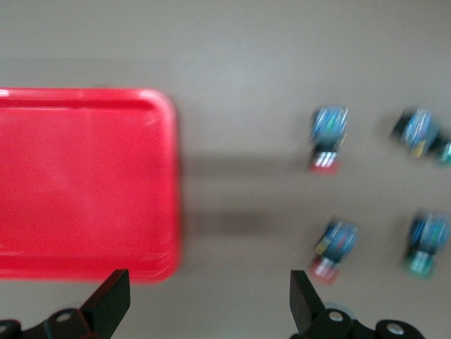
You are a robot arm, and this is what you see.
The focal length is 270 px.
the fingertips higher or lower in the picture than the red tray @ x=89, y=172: lower
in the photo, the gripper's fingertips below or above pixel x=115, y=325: above
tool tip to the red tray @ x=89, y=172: 11.3 in
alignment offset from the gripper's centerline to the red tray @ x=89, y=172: left: 7.2 in, then up: 1.7 in
